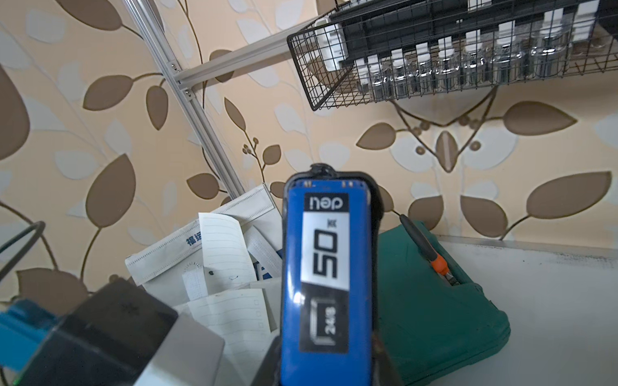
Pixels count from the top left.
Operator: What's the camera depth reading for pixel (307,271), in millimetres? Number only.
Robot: 72
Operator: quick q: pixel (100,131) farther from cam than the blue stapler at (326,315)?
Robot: Yes.
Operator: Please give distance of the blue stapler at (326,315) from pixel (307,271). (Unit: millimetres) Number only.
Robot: 12
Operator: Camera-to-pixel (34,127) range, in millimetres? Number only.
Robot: 515
